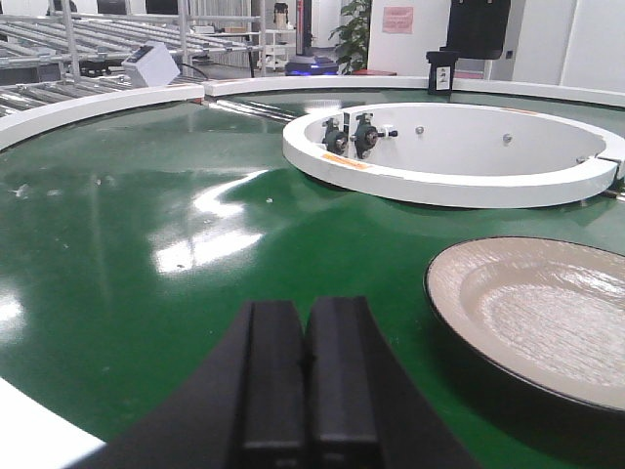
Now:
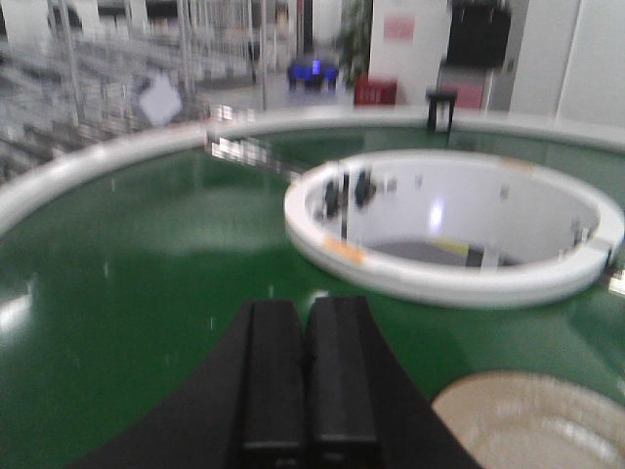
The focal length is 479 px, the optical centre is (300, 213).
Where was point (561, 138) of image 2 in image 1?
[563, 97]
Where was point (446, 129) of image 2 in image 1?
[447, 88]
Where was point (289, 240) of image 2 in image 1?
[288, 160]
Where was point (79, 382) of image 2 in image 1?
[66, 258]
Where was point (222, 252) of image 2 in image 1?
[218, 171]
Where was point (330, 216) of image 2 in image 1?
hidden
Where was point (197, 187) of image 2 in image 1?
[194, 128]
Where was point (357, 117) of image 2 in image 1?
[357, 81]
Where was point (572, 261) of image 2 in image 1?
[580, 167]
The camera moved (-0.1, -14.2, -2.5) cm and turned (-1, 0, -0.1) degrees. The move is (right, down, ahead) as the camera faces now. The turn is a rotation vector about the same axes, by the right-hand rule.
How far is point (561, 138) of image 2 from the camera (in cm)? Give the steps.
In image 1: (563, 97)
Lens distortion: small
Without the rotation = (563, 97) rotated by (1, 0, 0.1) degrees = (564, 89)
Parallax in y = 89 - 138 = -49 px
Pixels from centre = 89 - 213 = -124 px
Depth = (focal length · move down - pixels from centre · move ahead) / parallax = (479 · (-14.2) - (-124) · (-2.5)) / (-49) = (-6801.8 - 310) / (-49) = -7111.8 / (-49) = 145.1 cm
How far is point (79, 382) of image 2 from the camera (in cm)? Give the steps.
In image 1: (66, 258)
Lens distortion: small
Without the rotation = (66, 258) rotated by (1, 0, 0.1) degrees = (66, 249)
Parallax in y = 249 - 382 = -133 px
Pixels from centre = 249 - 213 = 36 px
Depth = (focal length · move down - pixels from centre · move ahead) / parallax = (479 · (-14.2) - 36 · (-2.5)) / (-133) = (-6801.8 - (-90)) / (-133) = -6711.8 / (-133) = 50.5 cm
